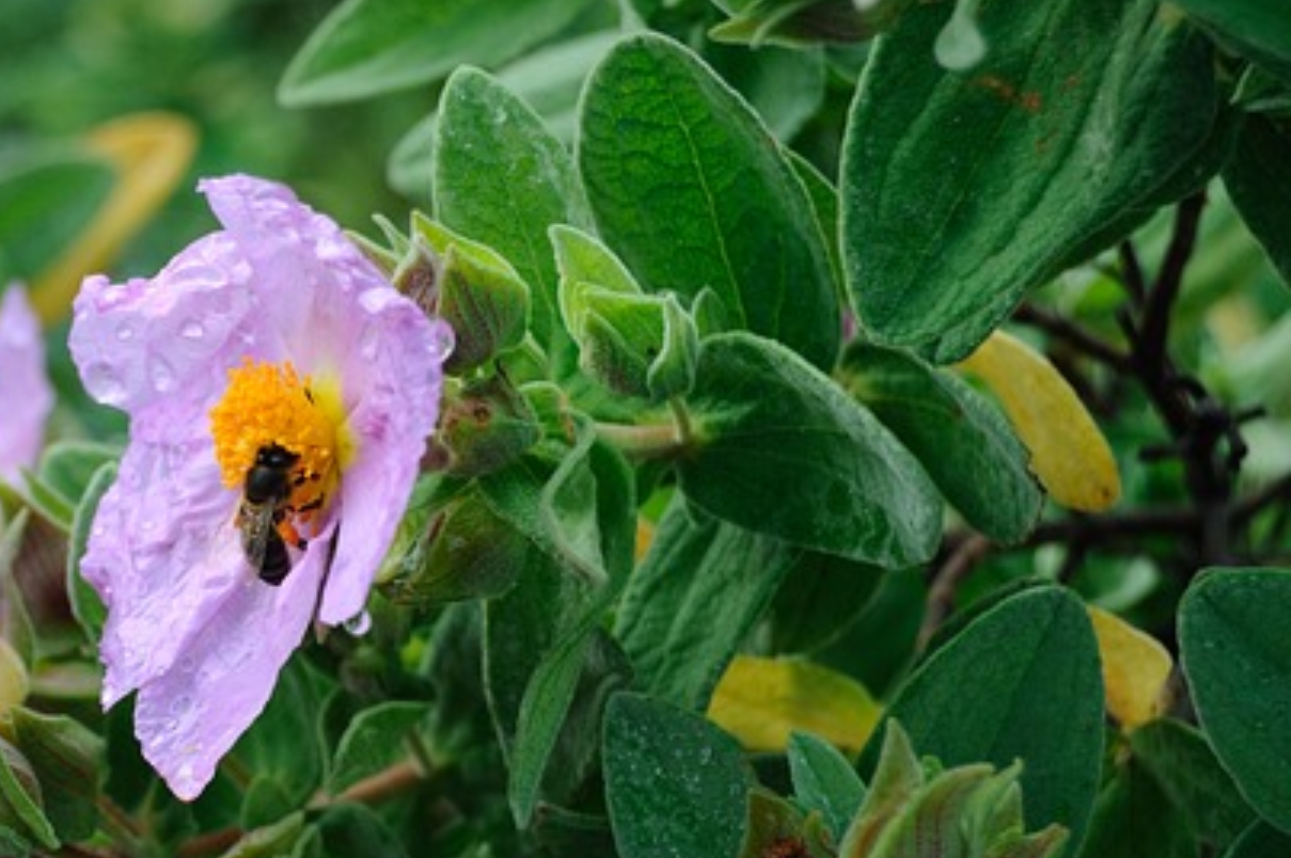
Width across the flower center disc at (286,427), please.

About 13 millimeters.

